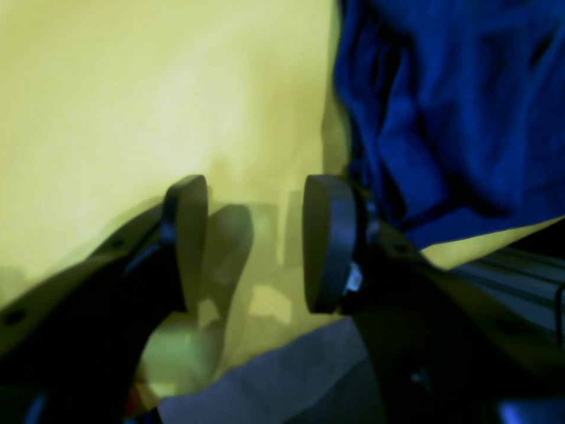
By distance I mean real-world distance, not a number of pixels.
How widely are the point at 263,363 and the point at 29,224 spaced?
129 millimetres

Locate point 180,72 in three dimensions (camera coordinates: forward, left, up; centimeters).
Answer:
(13.0, 4.2, 5.7)

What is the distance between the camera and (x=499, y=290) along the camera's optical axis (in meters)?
0.338

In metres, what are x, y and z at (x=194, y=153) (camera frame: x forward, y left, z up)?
(0.138, 0.039, 0.026)

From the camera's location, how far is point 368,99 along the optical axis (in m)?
0.165

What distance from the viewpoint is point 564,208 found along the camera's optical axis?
0.843 ft

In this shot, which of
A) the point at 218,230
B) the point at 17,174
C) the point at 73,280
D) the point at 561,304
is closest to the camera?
the point at 73,280

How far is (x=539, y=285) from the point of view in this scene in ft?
1.017

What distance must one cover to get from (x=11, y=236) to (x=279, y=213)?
11.1 cm

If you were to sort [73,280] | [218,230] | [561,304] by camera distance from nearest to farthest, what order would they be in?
[73,280], [218,230], [561,304]

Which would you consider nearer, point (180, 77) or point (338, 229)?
point (338, 229)

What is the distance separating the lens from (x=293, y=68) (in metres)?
0.151

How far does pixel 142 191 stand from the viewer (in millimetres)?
131

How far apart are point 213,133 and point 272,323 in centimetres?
10.2

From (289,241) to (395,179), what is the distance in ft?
0.215

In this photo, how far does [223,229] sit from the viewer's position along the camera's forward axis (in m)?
0.150

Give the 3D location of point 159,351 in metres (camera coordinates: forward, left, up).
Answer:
(0.145, 0.057, -0.065)

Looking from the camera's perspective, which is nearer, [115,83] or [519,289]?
[115,83]

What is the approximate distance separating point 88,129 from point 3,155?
0.030m

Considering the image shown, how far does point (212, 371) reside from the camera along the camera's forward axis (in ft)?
0.523

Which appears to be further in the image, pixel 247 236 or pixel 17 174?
pixel 247 236

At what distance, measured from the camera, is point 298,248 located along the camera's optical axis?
0.170m

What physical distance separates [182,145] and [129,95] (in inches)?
1.08
